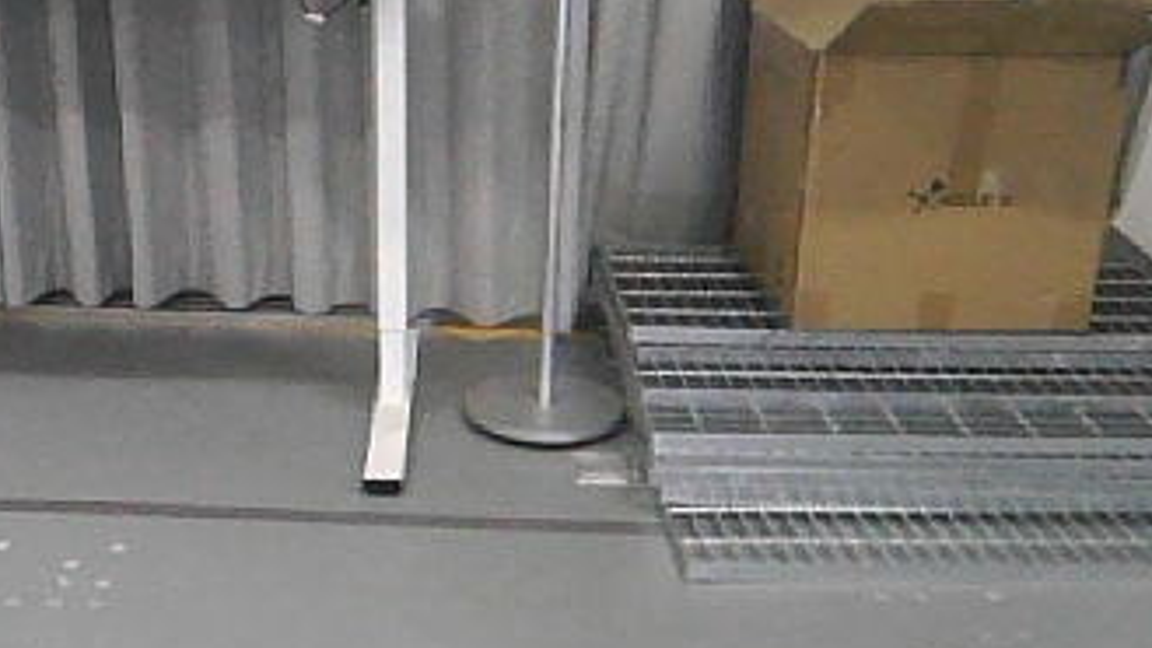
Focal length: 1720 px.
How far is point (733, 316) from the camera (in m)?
2.76
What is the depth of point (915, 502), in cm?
253.0
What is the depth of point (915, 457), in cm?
251.3
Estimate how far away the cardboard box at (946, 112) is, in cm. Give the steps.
Actual size ≈ 62.1 cm
Edge pixels: (744, 112), (1129, 112)
Size in pixels = 1129 - 744 = 385 px
Depth = focal length * actual size / size in pixels = 1720 * 62.1 / 385 = 277.4 cm
